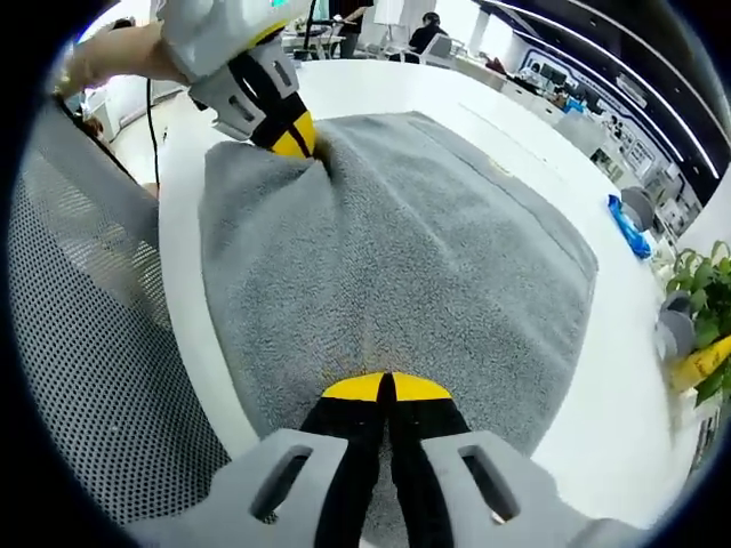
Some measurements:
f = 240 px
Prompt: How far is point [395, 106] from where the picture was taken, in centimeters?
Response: Roughly 33.5 cm.

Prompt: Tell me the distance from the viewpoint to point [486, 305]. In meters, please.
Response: Roughly 0.153 m.

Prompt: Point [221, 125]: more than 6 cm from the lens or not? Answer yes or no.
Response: Yes.

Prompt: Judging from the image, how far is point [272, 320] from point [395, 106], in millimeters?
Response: Roughly 372 mm.

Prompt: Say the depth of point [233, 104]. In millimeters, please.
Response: Roughly 119 mm.

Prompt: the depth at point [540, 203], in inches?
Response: Roughly 10.1 in.

